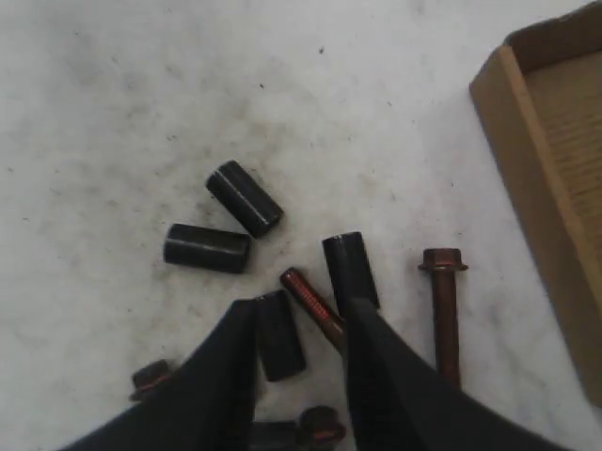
1. What depth would a depth sensor at the camera report for the spot at (406, 127)? [centimeters] Digits only.
21.9
2. How far are the spot at (232, 171) and the spot at (456, 22) from each other? [centimeters] Digits only.
13.3
3. i need the depth for the spot at (456, 22)
[centimeters] Digits only.
22.9
4. Is the spot at (262, 352) more than 30cm from where the picture was taken? Yes or no?
no
5. does the spot at (178, 208) exceed 40cm in distance from the camera
Yes or no?
no
